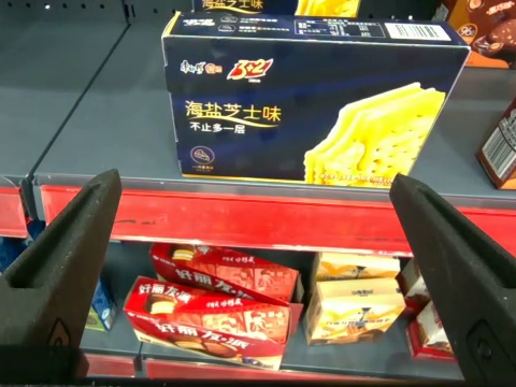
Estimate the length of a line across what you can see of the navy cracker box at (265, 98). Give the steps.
True size ≈ 15.1 cm
Edges: (171, 95), (441, 106)
Apparent size = √((441 - 171)² + (106 - 95)²) = 270 px
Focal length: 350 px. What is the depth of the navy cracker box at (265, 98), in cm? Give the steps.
Distance = focal length · true size / apparent size = 350 · 15.1 / 270 = 19.6 cm
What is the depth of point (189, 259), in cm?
53.8
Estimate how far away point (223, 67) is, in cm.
18.7
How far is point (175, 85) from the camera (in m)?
0.198
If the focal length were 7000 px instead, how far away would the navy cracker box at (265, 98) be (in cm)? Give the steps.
Distance = focal length · true size / apparent size = 7000 · 15.1 / 270 = 391.5 cm
